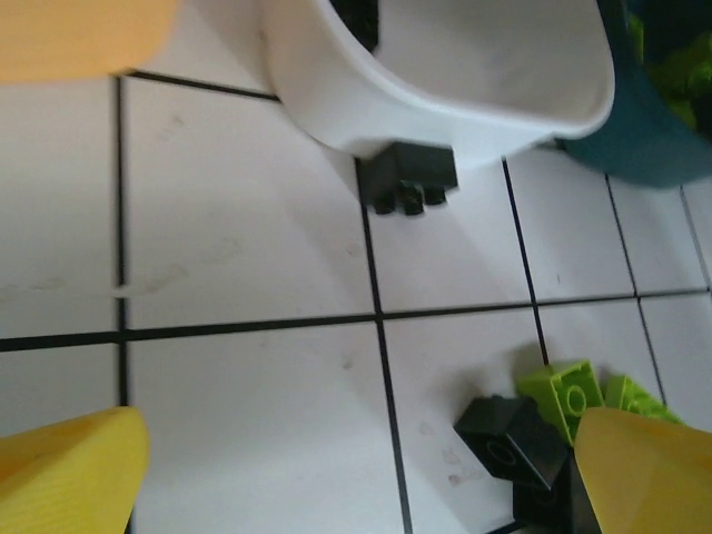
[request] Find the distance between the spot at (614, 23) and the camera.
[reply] The camera is 230 millimetres from the spot at (614, 23).
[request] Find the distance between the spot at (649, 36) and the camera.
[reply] The camera is 371 millimetres from the spot at (649, 36).
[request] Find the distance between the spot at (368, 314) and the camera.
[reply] The camera is 190 millimetres from the spot at (368, 314).
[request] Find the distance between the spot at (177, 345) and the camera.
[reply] The camera is 152 millimetres from the spot at (177, 345).
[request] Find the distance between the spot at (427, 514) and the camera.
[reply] The camera is 180 millimetres from the spot at (427, 514).
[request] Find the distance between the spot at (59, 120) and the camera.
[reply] The camera is 151 millimetres from the spot at (59, 120).
